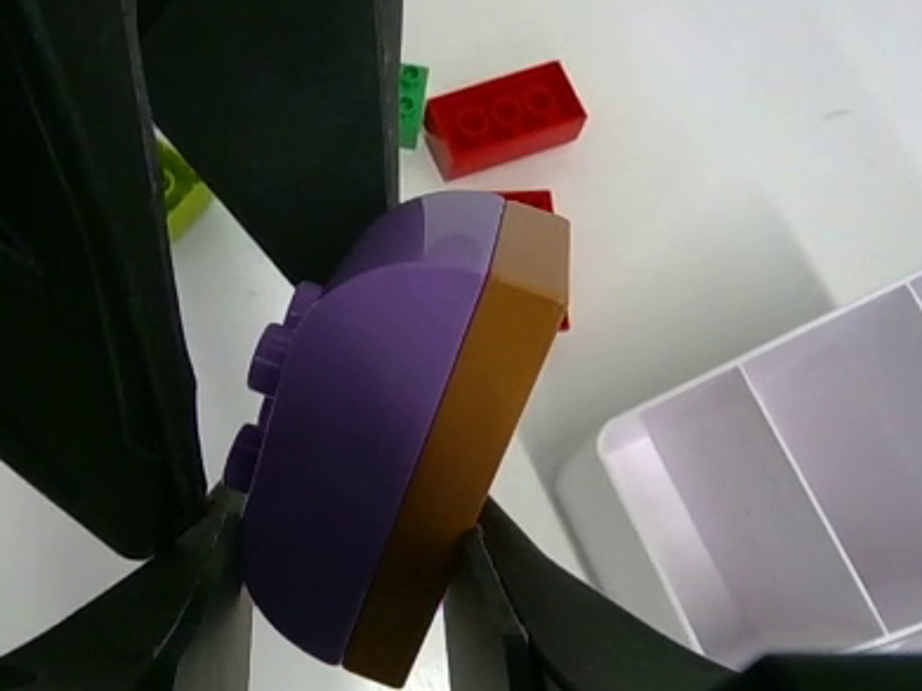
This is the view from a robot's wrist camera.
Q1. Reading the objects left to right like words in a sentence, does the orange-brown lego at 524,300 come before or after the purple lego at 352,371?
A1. after

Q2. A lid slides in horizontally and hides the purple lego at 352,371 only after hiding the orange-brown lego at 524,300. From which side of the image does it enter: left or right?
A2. right

